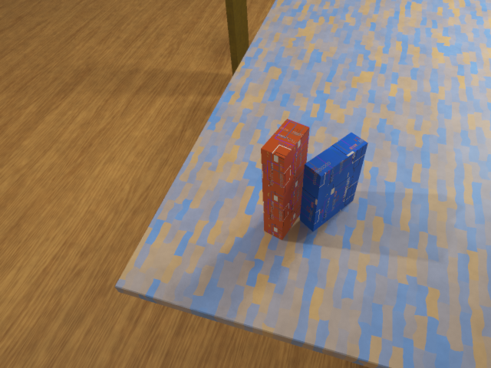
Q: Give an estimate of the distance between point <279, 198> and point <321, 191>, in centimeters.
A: 8.5 cm.
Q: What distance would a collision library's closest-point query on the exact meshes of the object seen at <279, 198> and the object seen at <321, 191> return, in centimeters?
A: 0.6 cm.
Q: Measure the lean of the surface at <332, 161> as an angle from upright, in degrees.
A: 89°.
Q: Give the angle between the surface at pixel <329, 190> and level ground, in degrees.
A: 90°.
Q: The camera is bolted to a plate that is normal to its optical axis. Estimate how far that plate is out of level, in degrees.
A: 40°.
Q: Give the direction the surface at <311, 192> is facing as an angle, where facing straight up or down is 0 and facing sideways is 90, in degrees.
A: 90°.
